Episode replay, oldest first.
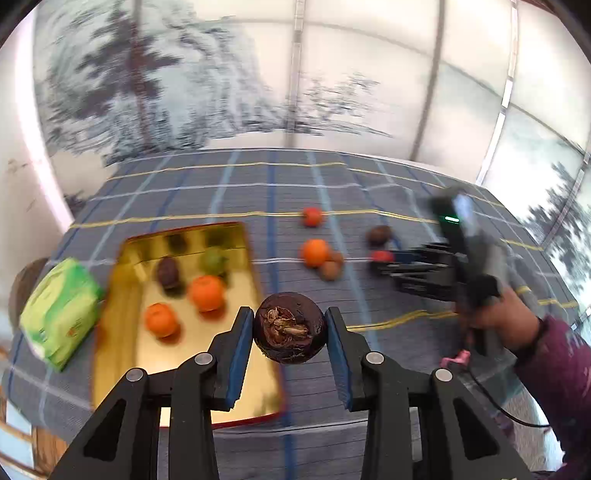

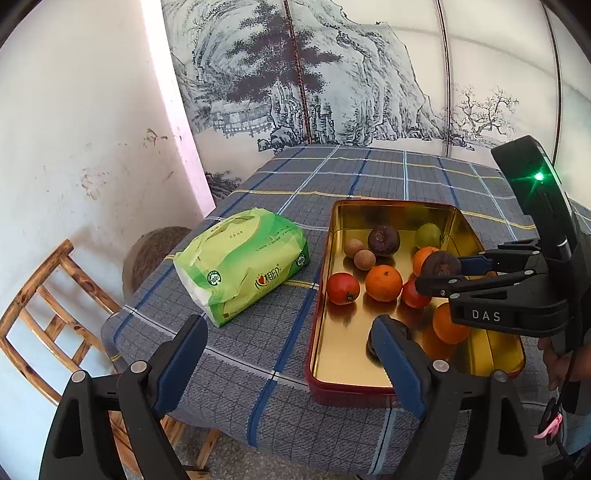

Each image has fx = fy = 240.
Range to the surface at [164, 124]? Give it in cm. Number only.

80.6

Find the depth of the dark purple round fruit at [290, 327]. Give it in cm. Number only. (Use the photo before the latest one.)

10.2

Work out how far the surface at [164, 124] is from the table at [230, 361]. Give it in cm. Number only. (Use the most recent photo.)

99.4

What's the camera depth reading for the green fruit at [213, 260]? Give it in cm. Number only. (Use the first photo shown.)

27.8

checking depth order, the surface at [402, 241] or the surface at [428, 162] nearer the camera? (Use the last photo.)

surface at [402, 241]

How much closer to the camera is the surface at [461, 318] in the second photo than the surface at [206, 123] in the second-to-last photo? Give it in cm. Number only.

55.3

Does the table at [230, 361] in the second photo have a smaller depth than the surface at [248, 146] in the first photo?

yes

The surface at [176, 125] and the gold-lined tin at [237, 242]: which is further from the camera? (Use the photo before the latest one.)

surface at [176, 125]

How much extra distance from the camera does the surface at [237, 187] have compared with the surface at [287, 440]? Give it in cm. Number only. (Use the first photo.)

31.8

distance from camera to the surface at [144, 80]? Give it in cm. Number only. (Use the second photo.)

64.0

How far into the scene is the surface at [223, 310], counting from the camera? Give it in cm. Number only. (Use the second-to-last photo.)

26.2

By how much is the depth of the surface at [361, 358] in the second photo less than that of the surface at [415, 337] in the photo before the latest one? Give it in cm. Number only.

6.7

